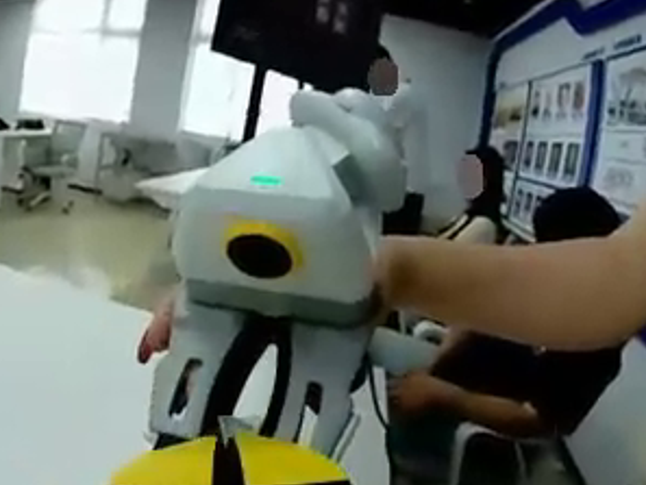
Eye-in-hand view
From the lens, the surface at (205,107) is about 15.7 feet away.
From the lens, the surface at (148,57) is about 15.4 feet away.
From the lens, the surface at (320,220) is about 0.5 feet away.
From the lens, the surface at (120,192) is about 15.7 feet away.
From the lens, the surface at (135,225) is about 13.8 feet away.
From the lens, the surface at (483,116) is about 14.3 feet away.
